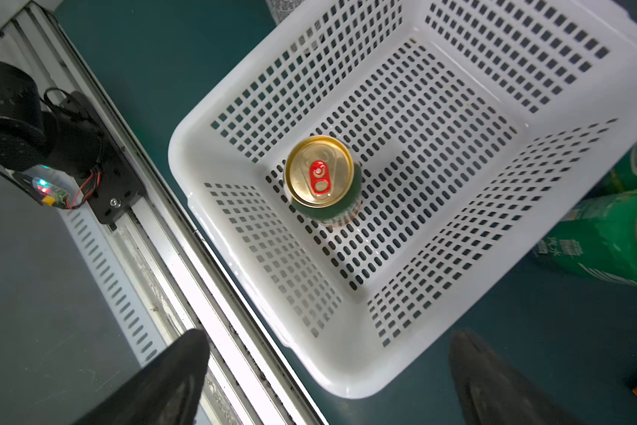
If every pixel's x is replaced by the image width minus x, which side of the green can @ (612, 241) does the gold-topped can @ (322, 174) land on, left or right?
(A) left
(B) right
Answer:
B
Would a right-to-left scan of this photo reach the green can @ (612, 241) before the gold-topped can @ (322, 174)?
(A) no
(B) yes
Answer:
B
With y measured upward from the image's bottom edge, which of the gold-topped can @ (322, 174) or the green can @ (612, 241) comes first when sorting by y descending?
(A) the gold-topped can
(B) the green can
Answer:
A
Should the camera pan left to bring the basket @ (487, 91) to the centre of the shot?
(A) yes
(B) no
Answer:
B
